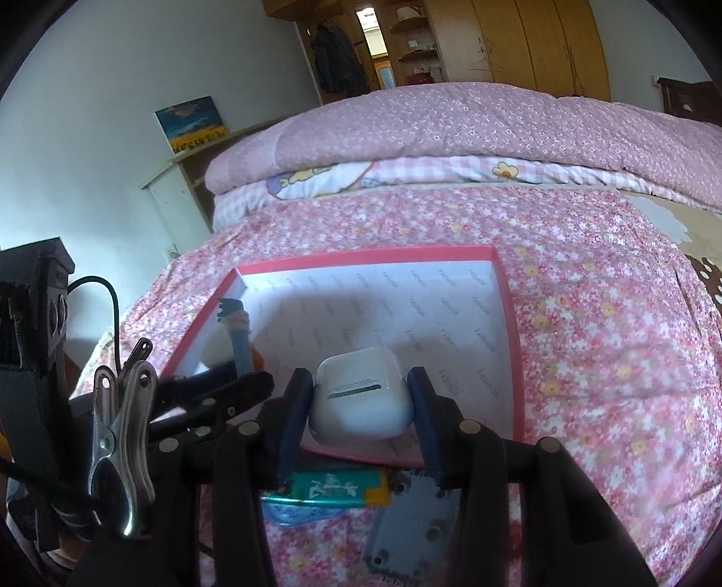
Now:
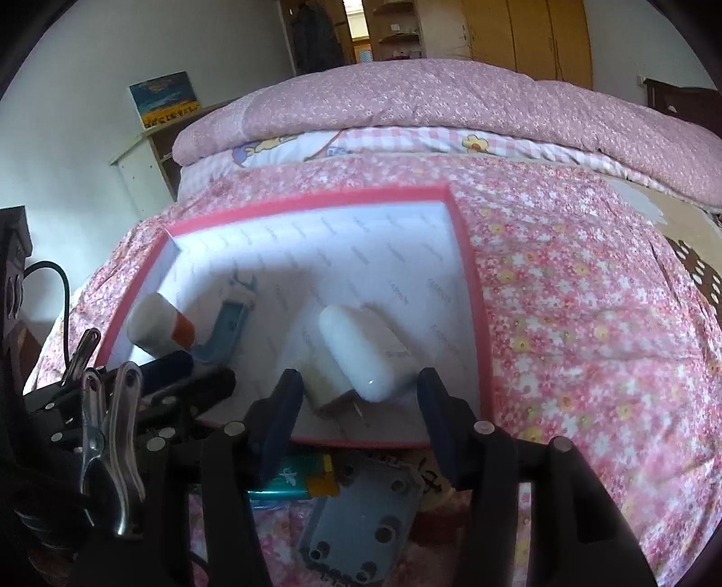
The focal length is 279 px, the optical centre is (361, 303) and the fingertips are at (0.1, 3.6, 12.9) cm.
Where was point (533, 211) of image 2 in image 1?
[564, 246]
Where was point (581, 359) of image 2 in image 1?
[603, 400]
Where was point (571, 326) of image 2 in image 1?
[596, 368]
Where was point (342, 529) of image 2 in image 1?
[399, 535]
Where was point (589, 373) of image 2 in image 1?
[609, 413]
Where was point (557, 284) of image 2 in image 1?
[586, 326]
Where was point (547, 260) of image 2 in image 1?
[577, 303]
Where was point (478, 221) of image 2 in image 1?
[513, 263]
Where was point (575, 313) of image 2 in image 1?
[600, 354]
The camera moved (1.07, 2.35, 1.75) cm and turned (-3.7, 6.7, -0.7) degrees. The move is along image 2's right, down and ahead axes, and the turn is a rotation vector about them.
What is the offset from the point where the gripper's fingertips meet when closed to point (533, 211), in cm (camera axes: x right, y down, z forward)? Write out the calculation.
Same point in image 1: (564, 246)
Lens distortion: too large to triangulate
Estimated depth ≈ 25.5 cm
Right of the camera ≈ 19.1 cm
Down from the camera ≈ -10.2 cm
From the fingertips = (right, down, depth) - fingertips = (19.1, -10.2, 25.5) - (0.1, 3.6, 12.9) = (19.0, -13.8, 12.6) cm
If I closed now, would that point be between the fingertips? no
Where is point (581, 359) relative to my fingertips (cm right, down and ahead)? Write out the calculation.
Same point in image 1: (603, 400)
Lens distortion: too large to triangulate
Estimated depth ≈ 13.0 cm
Right of the camera ≈ 13.6 cm
Down from the camera ≈ 3.5 cm
From the fingertips = (right, down, depth) - fingertips = (13.6, 3.5, 13.0) - (0.1, 3.6, 12.9) = (13.5, -0.1, 0.1) cm
If I closed now, would that point be between the fingertips? no
